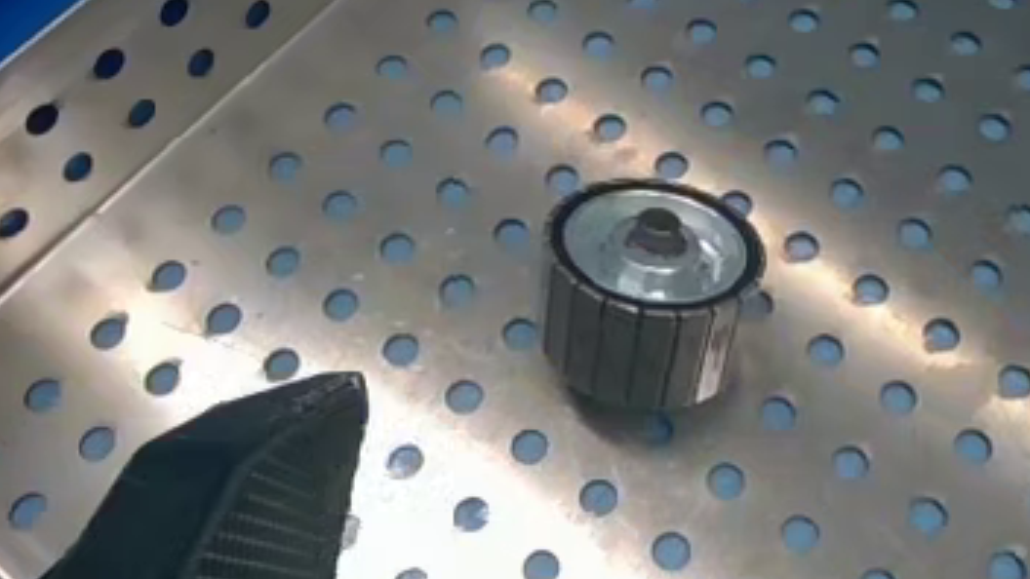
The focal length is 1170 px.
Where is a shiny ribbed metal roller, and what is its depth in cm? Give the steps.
Position in the image: (656, 264)
Edges: (653, 182), (653, 407)
Size in pixels = 407 − 182 = 225 px
Real size ≈ 4.1 cm
Depth = focal length × real size / size in pixels = 1170 × 4.1 / 225 = 21.3 cm
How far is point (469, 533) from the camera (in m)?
0.207
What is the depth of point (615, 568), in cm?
20.5
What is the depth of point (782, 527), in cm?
20.9
